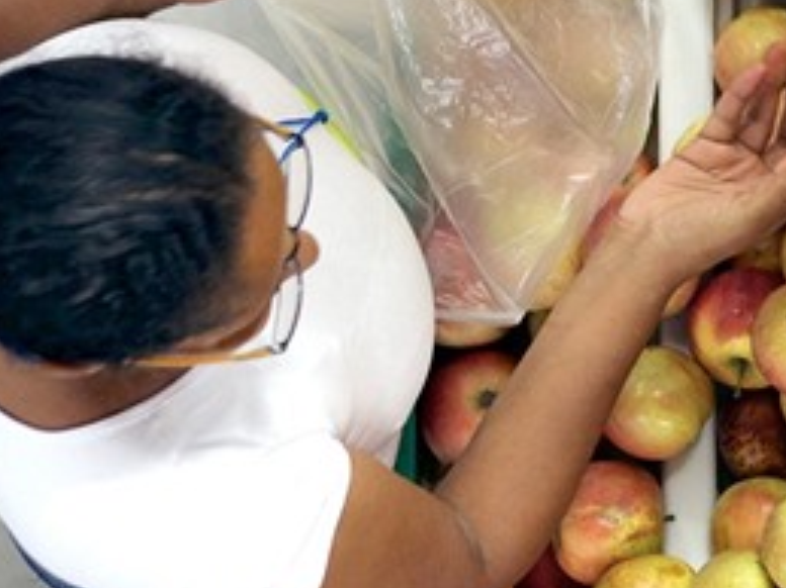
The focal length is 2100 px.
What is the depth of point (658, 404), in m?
1.890
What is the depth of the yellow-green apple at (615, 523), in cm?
190.1
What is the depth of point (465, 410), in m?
1.968
